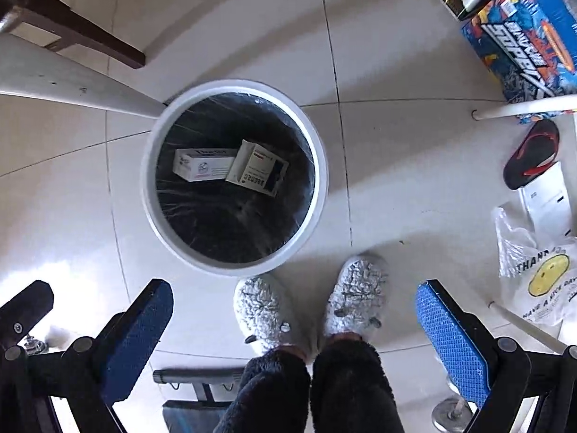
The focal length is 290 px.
Input: Which would hide a smaller part of the camera image when carried close to the lens, the tilted box @ <259, 167> or the white bin @ <234, 179>?
Output: the tilted box
Input: Which would you need a bigger bag to carry, the white bin @ <234, 179> or the tilted box @ <259, 167>?
Output: the white bin
